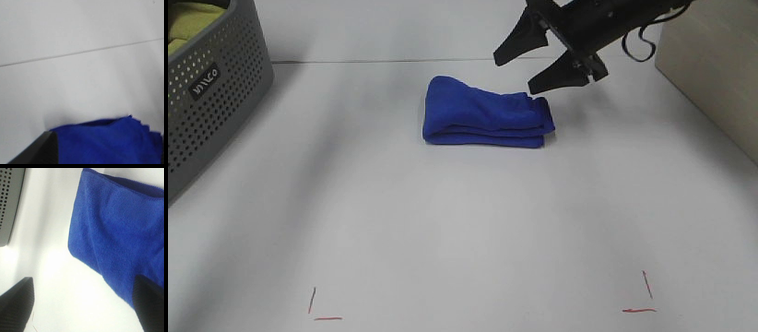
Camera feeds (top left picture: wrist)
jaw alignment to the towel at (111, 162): Right: 0.5 cm; down: 15.2 cm
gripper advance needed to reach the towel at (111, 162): 18.1 cm
